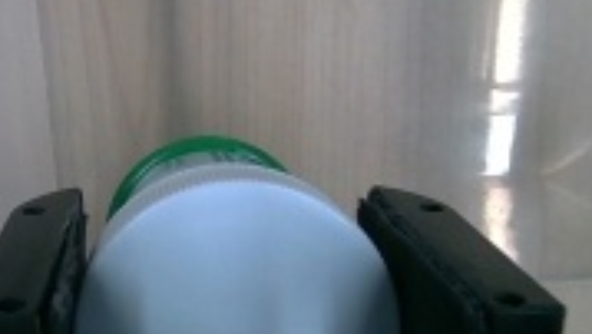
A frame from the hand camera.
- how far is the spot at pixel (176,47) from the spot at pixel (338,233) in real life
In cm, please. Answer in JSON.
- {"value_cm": 9.2}
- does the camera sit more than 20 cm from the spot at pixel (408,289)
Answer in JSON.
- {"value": false}
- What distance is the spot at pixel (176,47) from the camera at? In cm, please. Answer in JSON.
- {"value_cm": 15.8}
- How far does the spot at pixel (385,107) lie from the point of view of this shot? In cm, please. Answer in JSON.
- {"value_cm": 16.9}
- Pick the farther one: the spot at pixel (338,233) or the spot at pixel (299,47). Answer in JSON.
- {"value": "spot at pixel (299,47)"}
